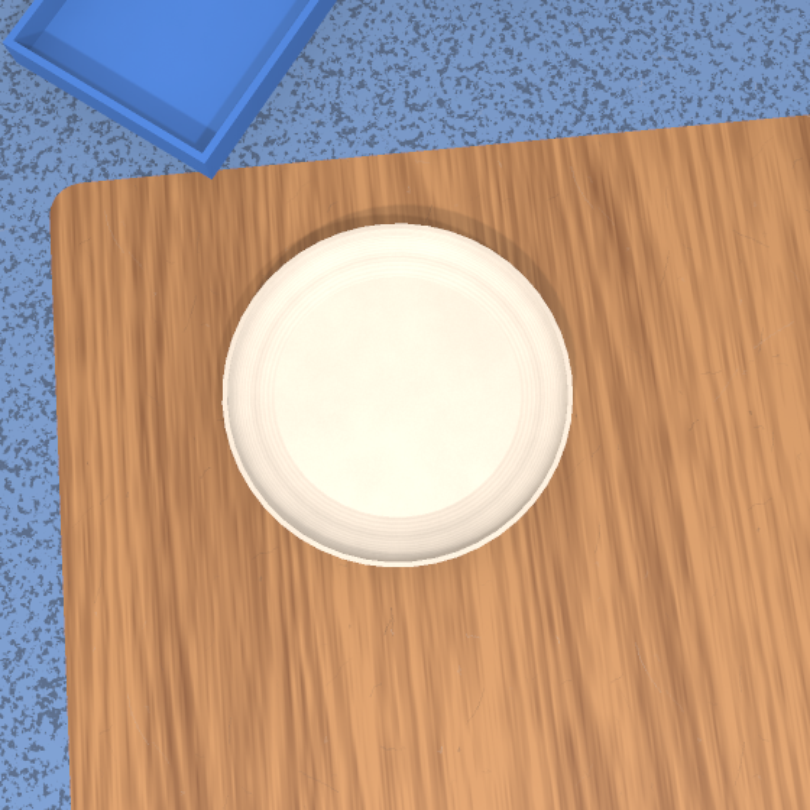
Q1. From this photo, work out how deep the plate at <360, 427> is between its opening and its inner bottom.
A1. Approx. 0.8 cm

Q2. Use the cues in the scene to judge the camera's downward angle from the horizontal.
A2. Approx. 79 deg

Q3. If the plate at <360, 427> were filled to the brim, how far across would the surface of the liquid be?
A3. Approx. 13.6 cm

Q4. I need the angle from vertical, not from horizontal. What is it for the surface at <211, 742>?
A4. Approx. 90 deg

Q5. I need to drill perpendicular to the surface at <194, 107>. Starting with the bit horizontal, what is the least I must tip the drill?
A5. Approx. 90 deg

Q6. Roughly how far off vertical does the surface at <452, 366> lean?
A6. Approx. 90 deg

